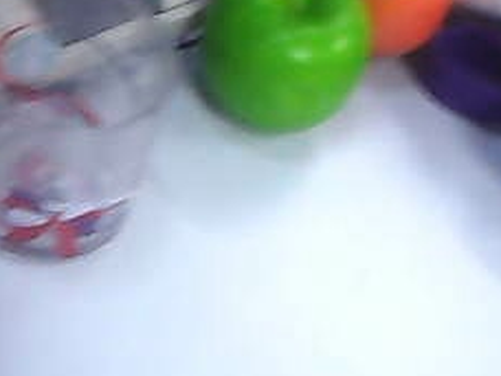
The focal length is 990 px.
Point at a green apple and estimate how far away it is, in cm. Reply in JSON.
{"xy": [288, 20], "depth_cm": 43.9}
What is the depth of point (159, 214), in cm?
44.1
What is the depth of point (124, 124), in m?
0.351
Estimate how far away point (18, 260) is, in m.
0.407
